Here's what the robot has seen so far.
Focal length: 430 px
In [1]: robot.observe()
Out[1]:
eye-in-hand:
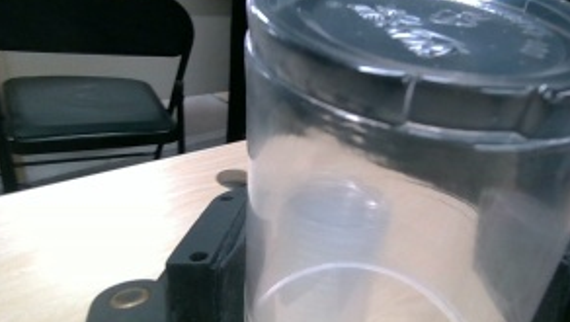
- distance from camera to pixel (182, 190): 50.4 centimetres
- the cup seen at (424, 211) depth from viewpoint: 5.6 centimetres
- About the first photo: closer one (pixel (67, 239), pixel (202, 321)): Pixel (202, 321)
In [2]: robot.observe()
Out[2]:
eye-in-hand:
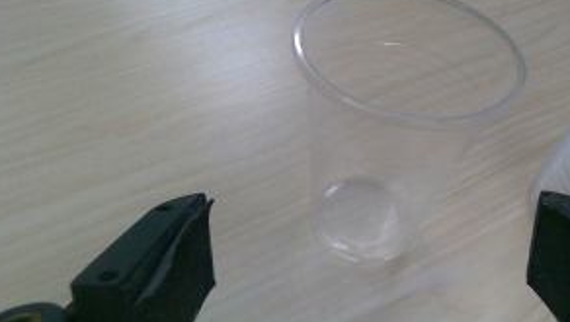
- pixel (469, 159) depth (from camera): 22.4 centimetres
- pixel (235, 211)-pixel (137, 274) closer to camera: Pixel (137, 274)
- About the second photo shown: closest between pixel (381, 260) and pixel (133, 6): Pixel (381, 260)
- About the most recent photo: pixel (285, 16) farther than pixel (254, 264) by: 13.1 centimetres
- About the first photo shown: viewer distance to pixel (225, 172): 55.4 centimetres
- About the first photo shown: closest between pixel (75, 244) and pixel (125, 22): Pixel (75, 244)
